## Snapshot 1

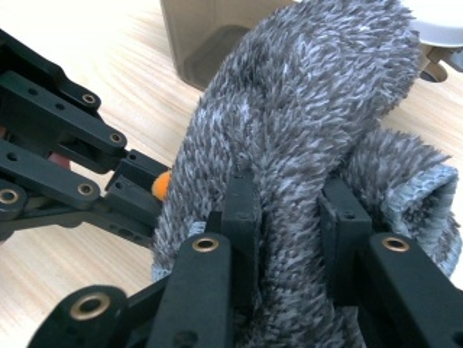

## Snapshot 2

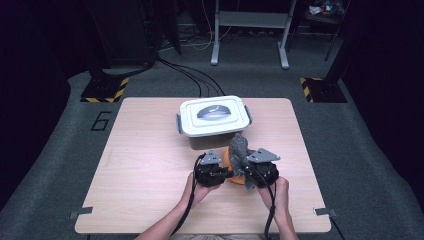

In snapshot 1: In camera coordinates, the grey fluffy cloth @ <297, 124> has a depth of 3 inches.
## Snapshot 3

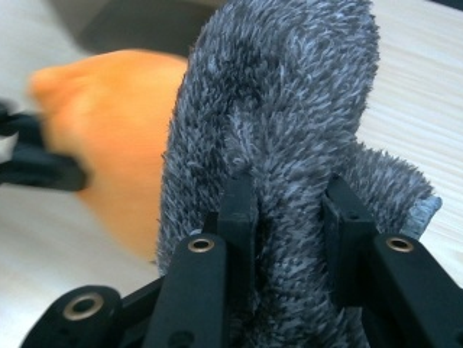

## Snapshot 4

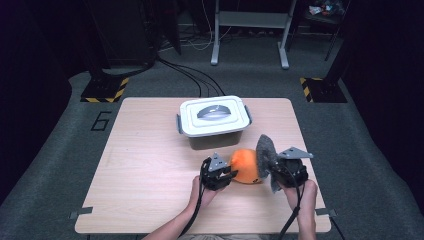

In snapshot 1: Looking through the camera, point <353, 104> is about 3 inches away.
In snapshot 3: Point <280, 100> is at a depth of 3 inches.
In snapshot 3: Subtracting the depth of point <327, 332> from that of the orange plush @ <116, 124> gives 3 inches.
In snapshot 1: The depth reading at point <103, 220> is 5 inches.
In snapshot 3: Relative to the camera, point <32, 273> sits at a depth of 9 inches.
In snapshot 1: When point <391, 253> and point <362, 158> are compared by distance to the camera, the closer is point <391, 253>.
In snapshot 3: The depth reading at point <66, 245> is 9 inches.
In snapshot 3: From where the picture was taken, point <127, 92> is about 6 inches away.
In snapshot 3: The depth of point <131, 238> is 7 inches.
